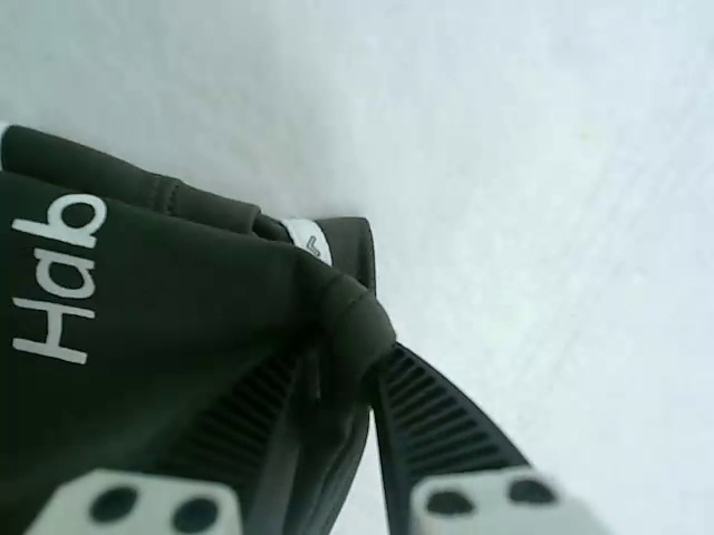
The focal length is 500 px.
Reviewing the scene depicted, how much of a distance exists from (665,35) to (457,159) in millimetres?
63

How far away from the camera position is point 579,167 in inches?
5.63

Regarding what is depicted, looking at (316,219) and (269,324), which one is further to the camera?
(316,219)

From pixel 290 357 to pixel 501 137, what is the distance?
82mm

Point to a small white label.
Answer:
(307, 236)

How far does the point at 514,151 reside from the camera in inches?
5.54

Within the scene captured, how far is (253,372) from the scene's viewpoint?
4.25 inches

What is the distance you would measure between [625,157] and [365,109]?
7.5cm

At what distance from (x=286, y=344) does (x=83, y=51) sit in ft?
0.30

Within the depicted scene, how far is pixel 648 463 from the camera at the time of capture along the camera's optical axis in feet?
0.56

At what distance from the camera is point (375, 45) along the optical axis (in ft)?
0.43

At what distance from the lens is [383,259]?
0.484ft

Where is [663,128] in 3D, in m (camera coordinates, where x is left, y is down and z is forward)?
(-0.082, -0.039, 0.141)

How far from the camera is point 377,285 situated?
0.15 metres

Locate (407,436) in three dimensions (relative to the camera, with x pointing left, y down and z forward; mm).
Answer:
(-7, 30, 91)

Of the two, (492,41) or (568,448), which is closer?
(492,41)

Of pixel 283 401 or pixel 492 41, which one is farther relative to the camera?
pixel 492 41

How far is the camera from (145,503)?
71 mm
